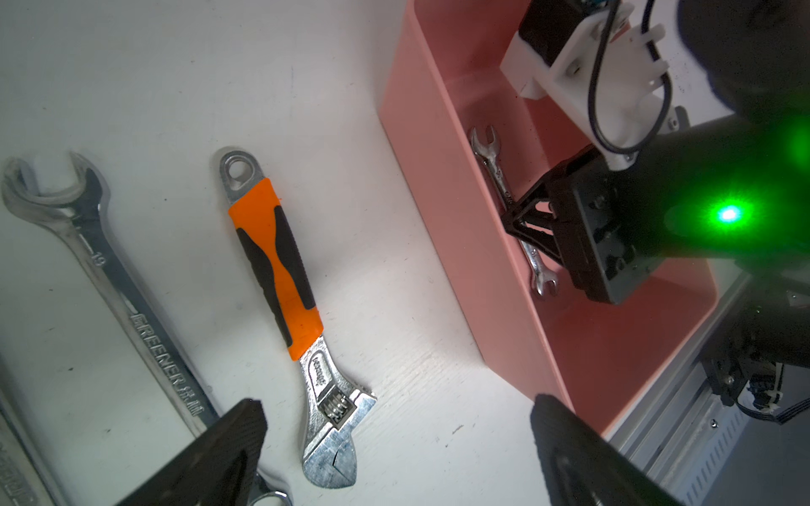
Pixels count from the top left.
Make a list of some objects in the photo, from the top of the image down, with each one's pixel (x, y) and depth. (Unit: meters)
- small silver open-end wrench: [74, 213]; 0.144 m
- small silver open-end wrench: [336, 405]; 0.176 m

